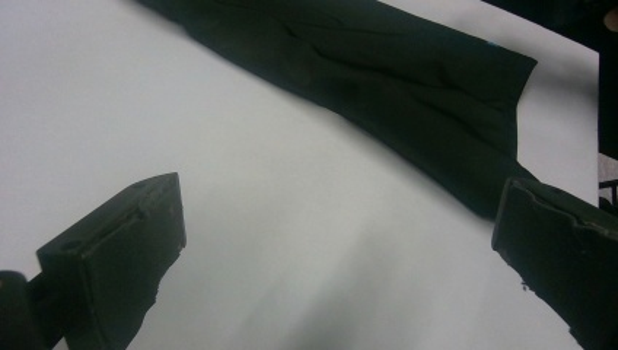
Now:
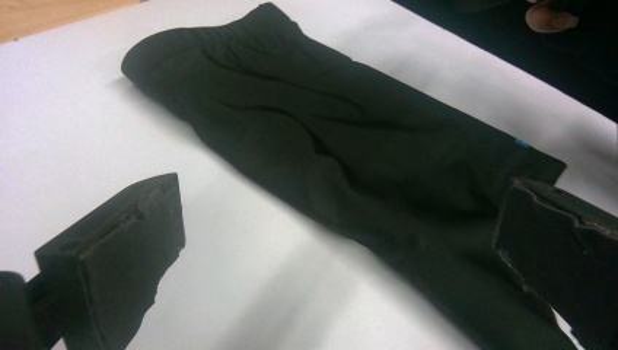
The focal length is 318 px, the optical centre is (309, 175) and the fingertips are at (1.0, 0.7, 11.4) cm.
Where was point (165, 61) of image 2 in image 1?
out of view
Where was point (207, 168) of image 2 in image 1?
[199, 59]
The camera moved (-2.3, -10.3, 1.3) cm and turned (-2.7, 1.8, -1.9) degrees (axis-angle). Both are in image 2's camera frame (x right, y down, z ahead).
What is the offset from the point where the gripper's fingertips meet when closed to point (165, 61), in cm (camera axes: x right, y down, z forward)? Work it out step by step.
In image 1: out of view, so can't triangulate
Estimated depth ≈ 24.7 cm
Right of the camera = (x − centre x) × depth / focal length = (165 − 309) × 24.7 / 318 = -11.2 cm
Down from the camera = (y − centre y) × depth / focal length = (61 − 175) × 24.7 / 318 = -8.9 cm
From the fingertips = (right, down, depth) − fingertips = (-11.2, -8.9, 24.7) − (1.0, 0.7, 11.4) = (-12.2, -9.6, 13.3) cm
If I closed now, would that point be between the fingertips? no
